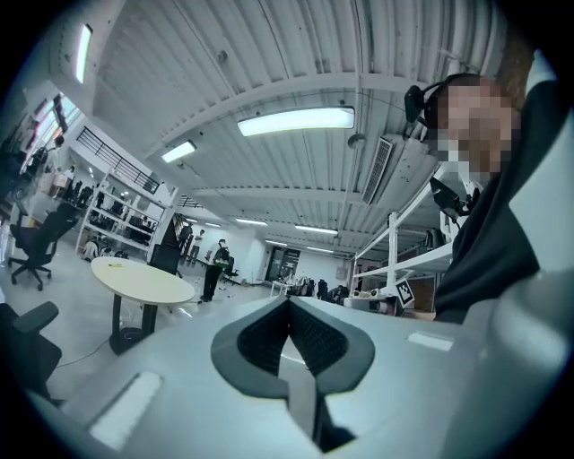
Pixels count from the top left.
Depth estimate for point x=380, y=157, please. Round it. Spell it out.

one hundred thirty-one centimetres

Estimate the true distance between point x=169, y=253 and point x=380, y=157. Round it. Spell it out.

three hundred forty-two centimetres

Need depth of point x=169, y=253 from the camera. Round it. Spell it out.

one hundred eighty-nine centimetres

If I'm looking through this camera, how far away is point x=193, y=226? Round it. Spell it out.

six hundred four centimetres

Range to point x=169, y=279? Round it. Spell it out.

one hundred fifteen centimetres

